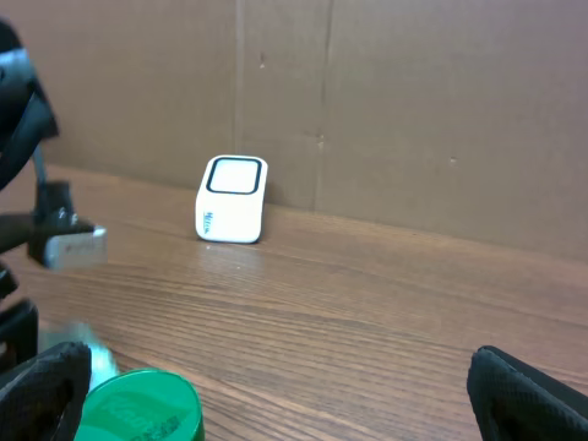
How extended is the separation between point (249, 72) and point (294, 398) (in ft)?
1.573

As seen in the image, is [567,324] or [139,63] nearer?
[567,324]

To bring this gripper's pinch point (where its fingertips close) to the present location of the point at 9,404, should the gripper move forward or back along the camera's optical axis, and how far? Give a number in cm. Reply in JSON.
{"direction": "back", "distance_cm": 2.8}

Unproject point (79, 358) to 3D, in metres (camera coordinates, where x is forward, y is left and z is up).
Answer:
(0.090, 0.050, -0.032)

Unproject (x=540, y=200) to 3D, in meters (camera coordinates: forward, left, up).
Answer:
(0.548, -0.335, 0.027)

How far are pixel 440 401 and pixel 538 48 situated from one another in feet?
1.404

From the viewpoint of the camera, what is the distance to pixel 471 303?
0.451 m

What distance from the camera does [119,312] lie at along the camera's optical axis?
39.4 cm

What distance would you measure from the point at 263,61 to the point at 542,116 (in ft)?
1.266

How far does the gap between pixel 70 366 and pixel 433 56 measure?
0.553m

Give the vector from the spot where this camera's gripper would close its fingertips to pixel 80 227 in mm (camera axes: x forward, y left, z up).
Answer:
(170, 142, 30)

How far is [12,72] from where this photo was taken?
19.4 cm

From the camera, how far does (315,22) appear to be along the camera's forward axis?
553 mm

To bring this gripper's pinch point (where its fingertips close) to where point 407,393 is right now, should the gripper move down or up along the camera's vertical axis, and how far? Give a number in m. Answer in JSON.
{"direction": "down", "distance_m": 0.108}

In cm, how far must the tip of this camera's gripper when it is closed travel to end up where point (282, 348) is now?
28.2

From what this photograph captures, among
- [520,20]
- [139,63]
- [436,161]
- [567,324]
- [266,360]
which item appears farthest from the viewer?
[139,63]

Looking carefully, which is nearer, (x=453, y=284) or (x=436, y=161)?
(x=453, y=284)

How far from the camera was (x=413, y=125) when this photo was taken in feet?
1.850

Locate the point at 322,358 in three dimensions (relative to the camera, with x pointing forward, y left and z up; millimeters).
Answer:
(357, -26, -123)

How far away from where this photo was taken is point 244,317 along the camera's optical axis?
40.1 centimetres

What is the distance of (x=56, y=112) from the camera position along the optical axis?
2.524 ft

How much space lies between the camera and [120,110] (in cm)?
71.8

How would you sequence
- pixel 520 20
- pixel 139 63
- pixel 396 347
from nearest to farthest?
pixel 396 347 < pixel 520 20 < pixel 139 63

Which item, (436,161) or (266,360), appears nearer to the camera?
(266,360)

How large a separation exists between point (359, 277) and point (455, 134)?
24.5 cm

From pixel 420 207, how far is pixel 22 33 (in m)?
0.789

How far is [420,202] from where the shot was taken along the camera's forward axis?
23.70 inches
